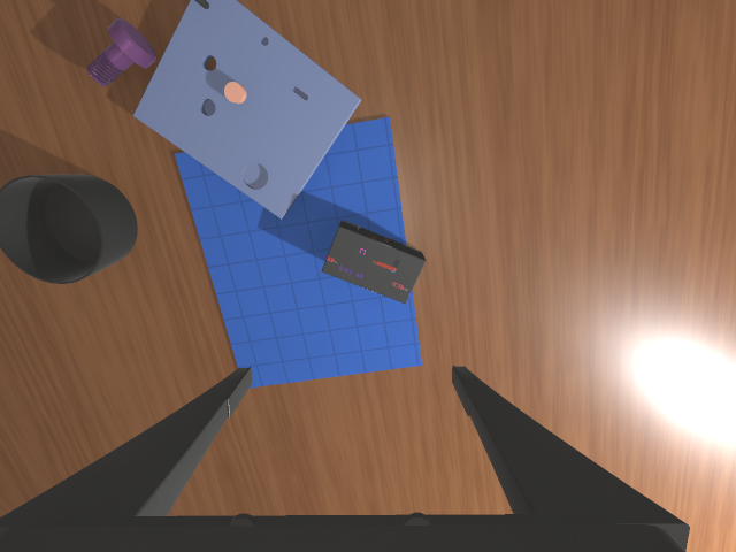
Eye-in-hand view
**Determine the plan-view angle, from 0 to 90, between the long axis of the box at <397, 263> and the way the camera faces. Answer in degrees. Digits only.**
70

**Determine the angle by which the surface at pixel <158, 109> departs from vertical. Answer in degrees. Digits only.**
90

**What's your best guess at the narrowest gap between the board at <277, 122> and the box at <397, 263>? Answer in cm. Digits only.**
5.0

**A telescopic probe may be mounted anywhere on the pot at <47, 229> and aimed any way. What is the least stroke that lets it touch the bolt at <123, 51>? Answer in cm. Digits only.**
8.8

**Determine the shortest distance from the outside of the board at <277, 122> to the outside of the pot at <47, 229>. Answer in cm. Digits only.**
7.5

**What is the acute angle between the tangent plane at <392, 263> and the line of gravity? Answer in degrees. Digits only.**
90

